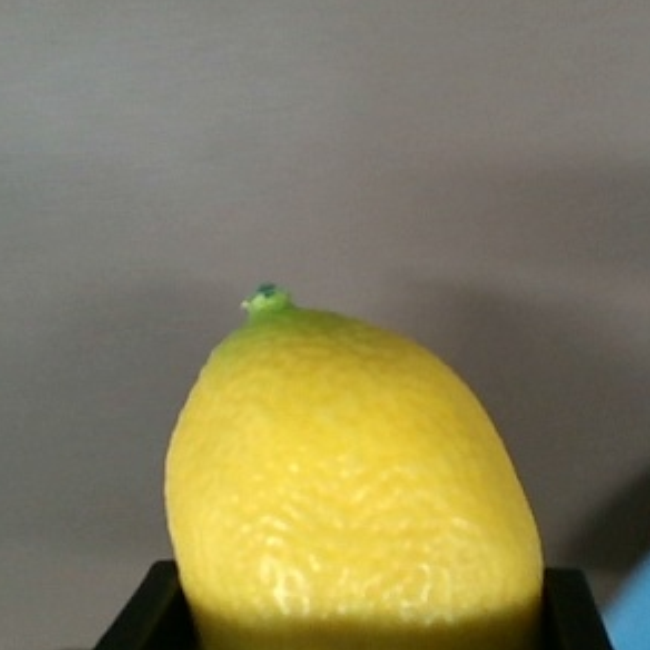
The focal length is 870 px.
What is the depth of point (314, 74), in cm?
23.7
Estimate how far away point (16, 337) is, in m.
0.250
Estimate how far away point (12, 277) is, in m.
0.247
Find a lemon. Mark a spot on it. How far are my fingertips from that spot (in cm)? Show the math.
Where the fingertips would meet: pixel (369, 629), depth: about 16.4 cm
Lemon: pixel (355, 533), depth: about 11.7 cm
Ahead = object depth - fingertip depth = 11.7 - 16.4 = -4.7 cm
Right of the fingertips: about 0.1 cm
Down from the fingertips: about -3.1 cm
Straight-line distance = sqrt(ahead^2 + right^2 + down^2) = sqrt((-4.7)^2 + 0.1^2 + (-3.1)^2) = 5.6 cm
